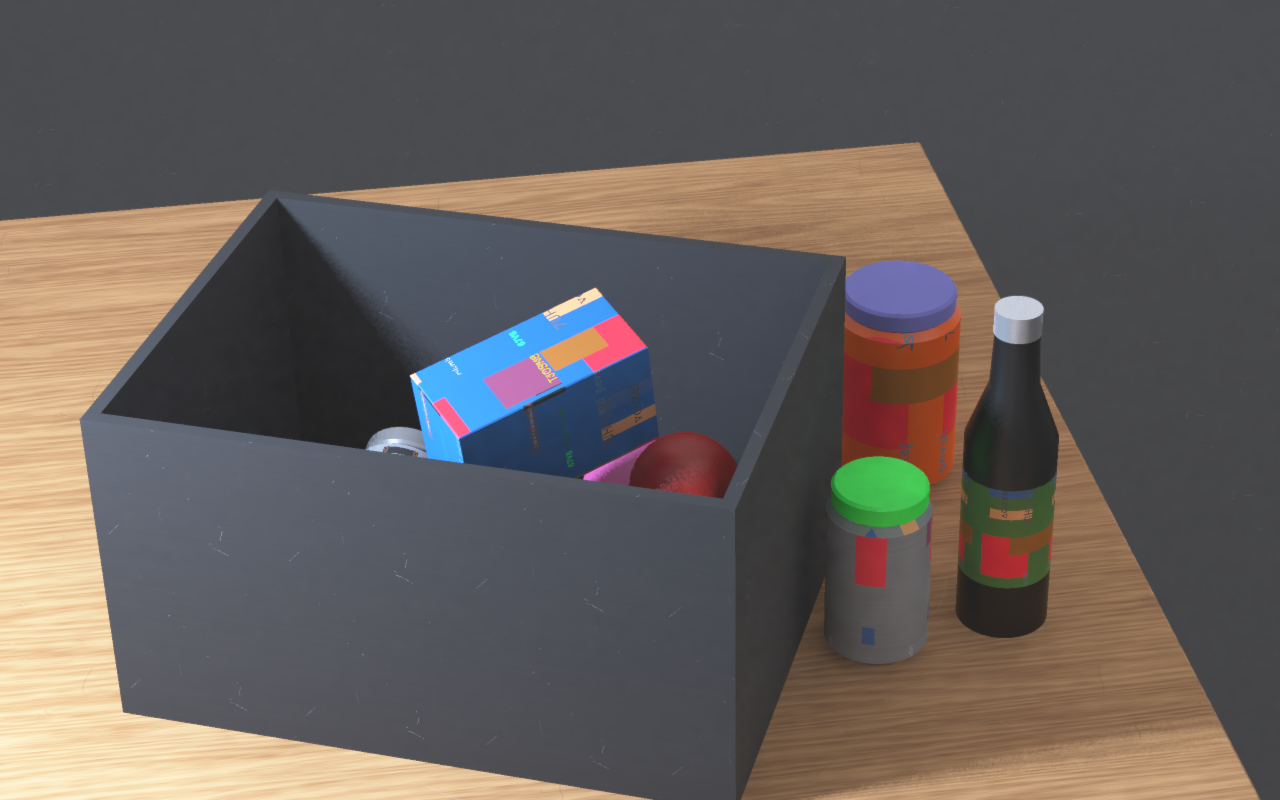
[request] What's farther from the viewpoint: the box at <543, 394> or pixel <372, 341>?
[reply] Pixel <372, 341>.
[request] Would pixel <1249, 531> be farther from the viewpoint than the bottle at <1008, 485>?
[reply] Yes.
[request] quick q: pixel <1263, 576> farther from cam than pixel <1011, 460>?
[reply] Yes.
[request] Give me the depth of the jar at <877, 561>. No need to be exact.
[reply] ~1.8 m.
